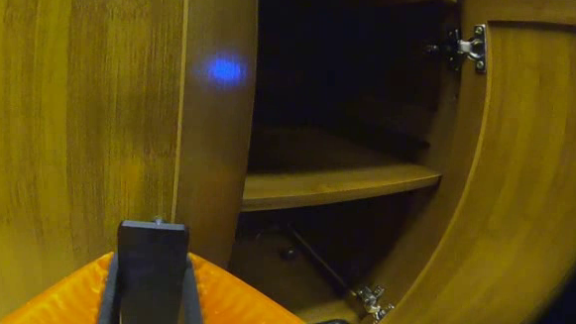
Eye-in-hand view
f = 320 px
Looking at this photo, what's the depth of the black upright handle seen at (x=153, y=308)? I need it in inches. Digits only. 5.0
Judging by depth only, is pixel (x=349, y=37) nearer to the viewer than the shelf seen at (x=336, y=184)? no
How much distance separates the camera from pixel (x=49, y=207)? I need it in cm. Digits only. 12.8
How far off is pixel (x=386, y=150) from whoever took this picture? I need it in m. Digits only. 0.402
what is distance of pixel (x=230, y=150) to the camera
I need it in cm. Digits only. 14.1
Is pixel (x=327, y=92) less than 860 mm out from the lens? yes
